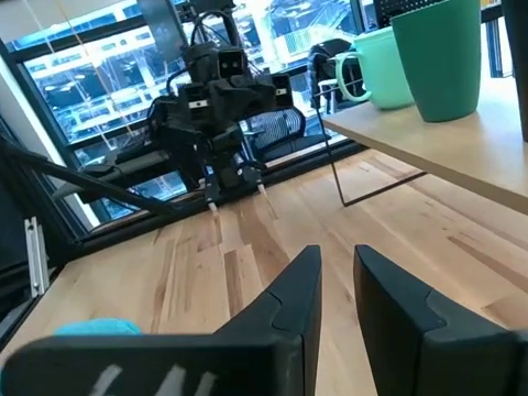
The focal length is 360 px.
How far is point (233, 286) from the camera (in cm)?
46.6
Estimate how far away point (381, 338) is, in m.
0.078
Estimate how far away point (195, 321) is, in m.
0.421
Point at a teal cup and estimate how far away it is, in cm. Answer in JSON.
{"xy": [438, 29], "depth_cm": 30.6}
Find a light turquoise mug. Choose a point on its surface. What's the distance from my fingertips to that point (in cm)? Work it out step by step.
Where the fingertips would meet: at (340, 260), depth ≈ 10.9 cm
Light turquoise mug: at (377, 54), depth ≈ 42.3 cm
Ahead = object depth − fingertip depth = 42.3 − 10.9 = 31.4 cm
Right of the fingertips ≈ 7.4 cm
Down from the fingertips ≈ -19.1 cm
Distance = √(ahead² + right² + down²) = √(31.4² + 7.4² + (-19.1)²) = 37.5 cm
